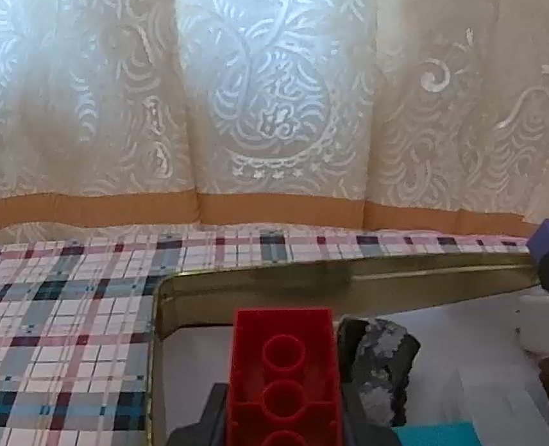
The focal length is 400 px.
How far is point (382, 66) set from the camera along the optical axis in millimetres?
300

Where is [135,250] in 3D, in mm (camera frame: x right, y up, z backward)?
(-114, -19, -307)

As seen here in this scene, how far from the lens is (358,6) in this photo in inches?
10.17

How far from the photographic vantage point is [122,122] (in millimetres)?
287

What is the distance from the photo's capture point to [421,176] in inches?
13.62

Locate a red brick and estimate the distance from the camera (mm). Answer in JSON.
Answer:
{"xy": [283, 411], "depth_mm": 103}

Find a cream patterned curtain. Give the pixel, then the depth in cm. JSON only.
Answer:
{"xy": [231, 52], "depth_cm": 27.5}

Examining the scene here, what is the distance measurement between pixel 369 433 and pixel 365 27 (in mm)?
278

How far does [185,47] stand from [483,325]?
0.948 ft

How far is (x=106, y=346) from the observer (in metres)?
0.21

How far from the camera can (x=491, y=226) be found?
0.38m

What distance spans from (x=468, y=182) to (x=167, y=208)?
11.12 inches

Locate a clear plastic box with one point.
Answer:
(506, 411)

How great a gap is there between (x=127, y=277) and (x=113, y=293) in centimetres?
2.1

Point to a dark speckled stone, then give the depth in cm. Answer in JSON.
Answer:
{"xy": [378, 372], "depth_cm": 15.7}

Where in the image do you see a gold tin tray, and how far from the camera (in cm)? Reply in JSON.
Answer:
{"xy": [295, 276], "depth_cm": 21.2}

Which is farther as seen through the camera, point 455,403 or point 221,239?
point 221,239

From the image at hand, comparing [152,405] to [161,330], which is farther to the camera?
[161,330]

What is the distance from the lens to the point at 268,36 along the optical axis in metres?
0.27

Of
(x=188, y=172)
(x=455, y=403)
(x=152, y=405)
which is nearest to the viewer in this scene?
(x=152, y=405)

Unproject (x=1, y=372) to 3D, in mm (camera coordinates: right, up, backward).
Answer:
(-162, -79, -177)

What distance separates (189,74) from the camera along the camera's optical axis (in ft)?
0.93
